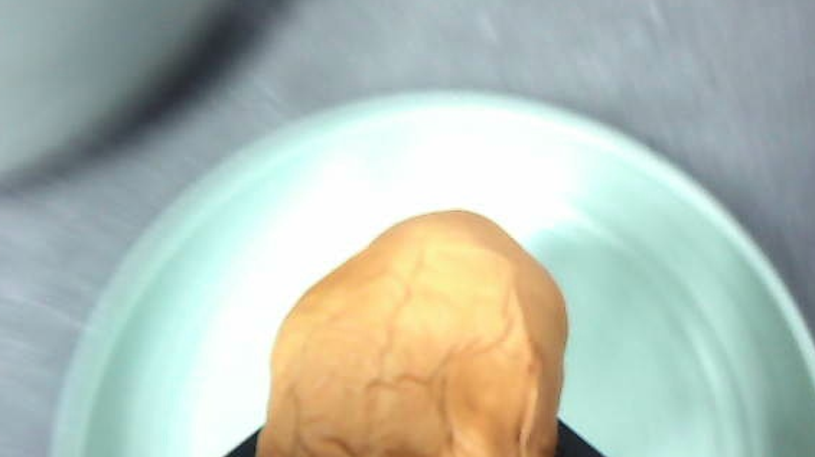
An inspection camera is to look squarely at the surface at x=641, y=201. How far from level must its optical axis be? 41°
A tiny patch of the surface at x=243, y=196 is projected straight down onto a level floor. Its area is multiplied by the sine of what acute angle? 41°
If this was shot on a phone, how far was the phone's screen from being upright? 66°
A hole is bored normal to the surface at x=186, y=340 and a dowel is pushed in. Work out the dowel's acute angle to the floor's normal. 20°
